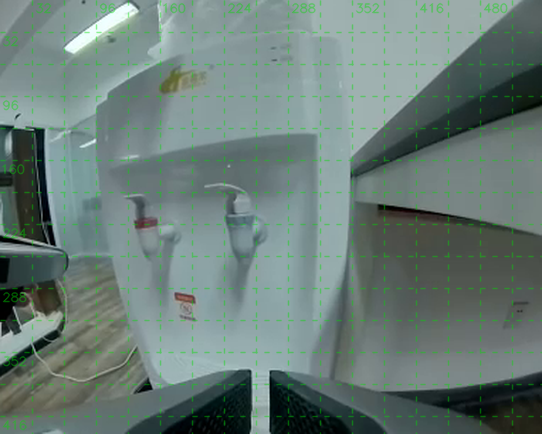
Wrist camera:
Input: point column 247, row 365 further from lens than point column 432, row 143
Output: Yes
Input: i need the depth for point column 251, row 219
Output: Roughly 186 millimetres
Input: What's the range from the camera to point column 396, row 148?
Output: Roughly 170 millimetres
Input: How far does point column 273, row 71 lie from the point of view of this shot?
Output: Roughly 173 millimetres
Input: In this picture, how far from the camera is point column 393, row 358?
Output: Roughly 488 millimetres
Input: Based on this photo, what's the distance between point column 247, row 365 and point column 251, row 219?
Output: Roughly 203 millimetres
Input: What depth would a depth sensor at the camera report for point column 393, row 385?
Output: Roughly 498 millimetres
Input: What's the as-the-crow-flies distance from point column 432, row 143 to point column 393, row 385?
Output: Roughly 733 millimetres
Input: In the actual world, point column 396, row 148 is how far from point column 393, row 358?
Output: Roughly 612 millimetres
